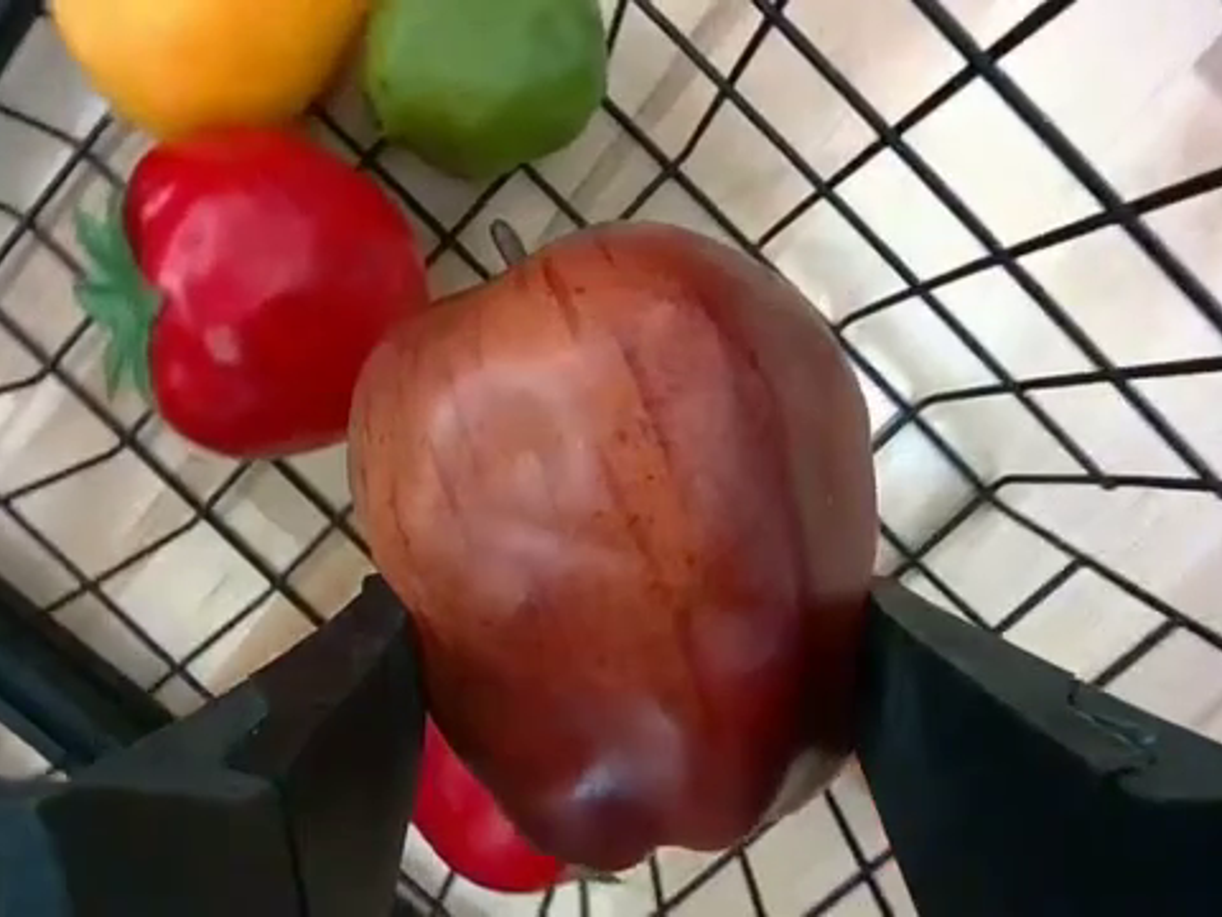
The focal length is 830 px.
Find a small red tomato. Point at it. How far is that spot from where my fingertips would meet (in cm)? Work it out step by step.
Where the fingertips would meet: at (639, 610), depth ≈ 11.0 cm
Small red tomato: at (258, 268), depth ≈ 15.1 cm
Ahead = object depth - fingertip depth = 15.1 - 11.0 = 4.1 cm
Right of the fingertips ≈ -6.6 cm
Down from the fingertips ≈ -5.5 cm
Distance = √(ahead² + right² + down²) = √(4.1² + (-6.6)² + (-5.5)²) = 9.5 cm
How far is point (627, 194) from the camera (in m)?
0.207
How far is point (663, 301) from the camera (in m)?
0.086
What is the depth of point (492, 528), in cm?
8.8
